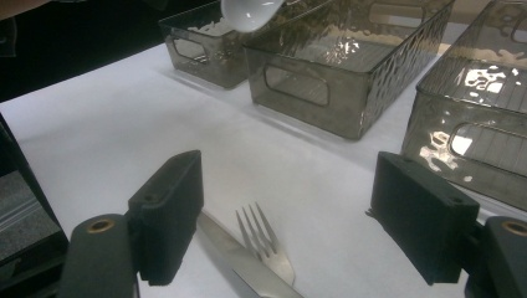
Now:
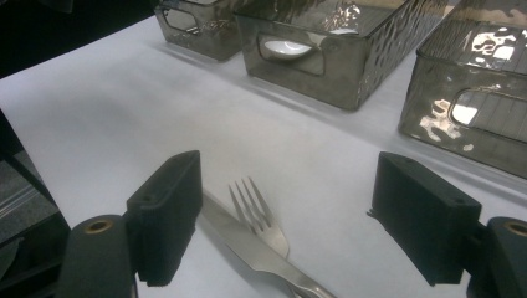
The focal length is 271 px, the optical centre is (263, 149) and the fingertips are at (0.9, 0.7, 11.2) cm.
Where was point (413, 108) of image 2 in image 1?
[413, 139]
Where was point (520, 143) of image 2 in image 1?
[517, 176]
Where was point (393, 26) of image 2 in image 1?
[393, 62]
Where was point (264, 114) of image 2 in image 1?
[269, 141]
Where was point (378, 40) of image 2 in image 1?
[379, 75]
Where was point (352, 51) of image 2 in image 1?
[355, 84]
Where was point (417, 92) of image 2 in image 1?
[416, 124]
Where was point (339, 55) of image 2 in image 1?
[343, 87]
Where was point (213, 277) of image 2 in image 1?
out of view
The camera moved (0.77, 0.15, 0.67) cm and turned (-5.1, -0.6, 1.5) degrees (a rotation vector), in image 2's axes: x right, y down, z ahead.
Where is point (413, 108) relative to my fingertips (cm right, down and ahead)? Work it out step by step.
Match in image 1: (413, 139)
Lens distortion: small
Without the rotation = (413, 139) rotated by (5.1, 0.6, -1.5) degrees = (417, 111)
Shift in x = 417 - 413 = 4 px, too small to triangulate
Depth: about 21.5 cm
Right of the camera = (x - centre x) * depth / focal length = (413 - 263) * 21.5 / 271 = 11.9 cm
Down from the camera = (y - centre y) * depth / focal length = (108 - 149) * 21.5 / 271 = -3.3 cm
Offset = (right, down, depth) - fingertips = (11.9, -3.3, 21.5) - (0.9, 0.7, 11.2) = (11.0, -4.0, 10.3) cm
Between the fingers? no
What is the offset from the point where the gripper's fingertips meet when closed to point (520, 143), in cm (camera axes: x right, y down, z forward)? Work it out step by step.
Match in image 1: (517, 176)
Lens distortion: small
Without the rotation = (517, 176) rotated by (5.1, 0.6, -1.5) degrees = (522, 145)
Shift in x = 522 - 520 = 2 px, too small to triangulate
Depth: about 17.8 cm
Right of the camera = (x - centre x) * depth / focal length = (520 - 263) * 17.8 / 271 = 16.9 cm
Down from the camera = (y - centre y) * depth / focal length = (143 - 149) * 17.8 / 271 = -0.4 cm
Offset = (right, down, depth) - fingertips = (16.9, -0.4, 17.8) - (0.9, 0.7, 11.2) = (16.0, -1.1, 6.6) cm
Between the fingers? no
